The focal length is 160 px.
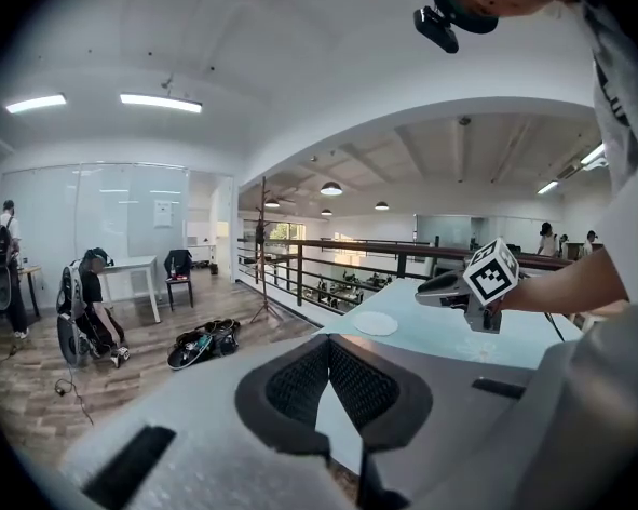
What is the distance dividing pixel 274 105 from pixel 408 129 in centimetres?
298.4

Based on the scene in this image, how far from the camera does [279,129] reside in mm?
2212

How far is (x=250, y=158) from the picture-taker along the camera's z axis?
2.926 m

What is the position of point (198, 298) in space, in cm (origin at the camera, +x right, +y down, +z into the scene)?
(-206.7, 74.6, 239.6)

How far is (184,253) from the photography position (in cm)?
217.4

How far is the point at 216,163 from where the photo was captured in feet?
9.035

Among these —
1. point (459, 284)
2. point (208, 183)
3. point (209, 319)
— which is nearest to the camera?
point (459, 284)

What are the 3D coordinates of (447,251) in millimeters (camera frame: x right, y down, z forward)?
(908, -26, 969)

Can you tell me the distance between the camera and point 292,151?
1982 millimetres

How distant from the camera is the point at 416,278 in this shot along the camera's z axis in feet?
3.841

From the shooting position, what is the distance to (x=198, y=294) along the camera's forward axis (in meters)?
2.564

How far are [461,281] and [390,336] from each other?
28.0 cm

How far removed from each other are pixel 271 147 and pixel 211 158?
1404mm

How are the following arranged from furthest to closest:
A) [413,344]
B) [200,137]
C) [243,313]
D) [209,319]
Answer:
[200,137]
[243,313]
[209,319]
[413,344]

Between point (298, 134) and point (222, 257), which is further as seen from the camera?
point (222, 257)

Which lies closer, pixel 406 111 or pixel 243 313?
pixel 406 111

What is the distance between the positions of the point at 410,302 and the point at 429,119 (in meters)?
1.520

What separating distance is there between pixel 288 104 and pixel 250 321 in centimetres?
324.4

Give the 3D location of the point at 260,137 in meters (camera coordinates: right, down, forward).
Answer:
(-1.139, -2.249, 2.655)

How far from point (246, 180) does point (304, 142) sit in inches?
70.42

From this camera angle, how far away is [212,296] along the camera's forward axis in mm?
2541

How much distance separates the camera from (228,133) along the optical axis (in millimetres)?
2731

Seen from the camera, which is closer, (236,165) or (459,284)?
(459,284)
